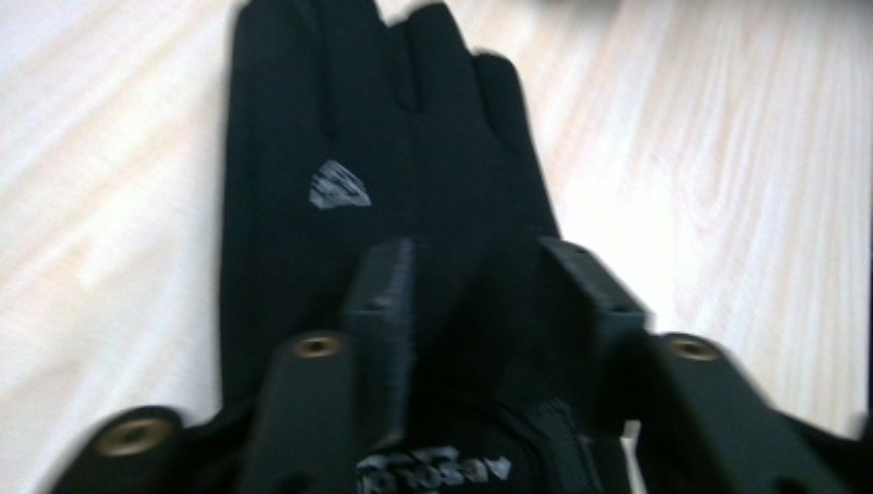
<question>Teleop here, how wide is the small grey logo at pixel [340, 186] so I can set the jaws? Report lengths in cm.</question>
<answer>1.6 cm</answer>
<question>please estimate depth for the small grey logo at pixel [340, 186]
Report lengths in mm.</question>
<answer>143 mm</answer>
